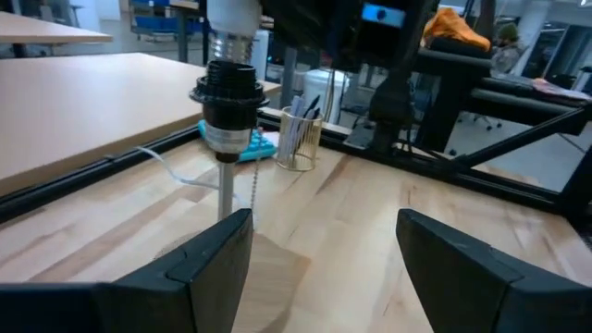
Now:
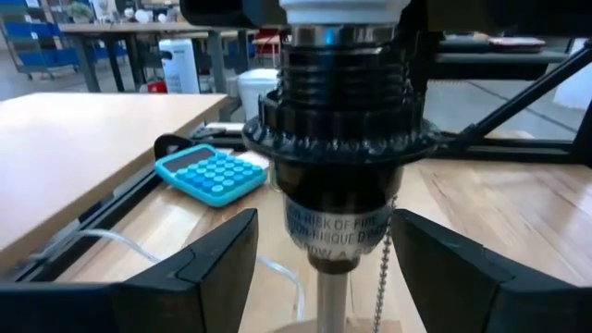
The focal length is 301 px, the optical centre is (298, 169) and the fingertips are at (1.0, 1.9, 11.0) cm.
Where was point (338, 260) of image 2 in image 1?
[228, 152]
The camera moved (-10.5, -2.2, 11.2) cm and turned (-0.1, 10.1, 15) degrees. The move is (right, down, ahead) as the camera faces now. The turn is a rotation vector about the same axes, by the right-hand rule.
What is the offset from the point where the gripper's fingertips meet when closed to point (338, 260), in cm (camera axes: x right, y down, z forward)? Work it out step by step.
Match in image 1: (228, 152)
Lens distortion: small
Without the rotation = (228, 152) rotated by (0.1, -10.1, -15) degrees = (167, 177)
Disparity in x = 167 - 338 = -171 px
Pixels from centre = 167 - 298 = -131 px
Depth = (focal length · move right - pixels from centre · move ahead) / disparity = (301 · (-10.5) - (-131) · 11.2) / (-171) = (-3160.5 - (-1467.2)) / (-171) = -1693.3 / (-171) = 9.9 cm
Right of the camera = (x - centre x) · depth / focal length = (338 - 298) · 9.9 / 301 = 1.3 cm
Down from the camera = (y - centre y) · depth / focal length = (260 - 169) · 9.9 / 301 = 3.0 cm
Offset = (right, down, depth) - fingertips = (1.3, 3.0, 9.9) - (1.0, 1.9, 11.0) = (0.3, 1.1, -1.1) cm
Between the fingers? yes
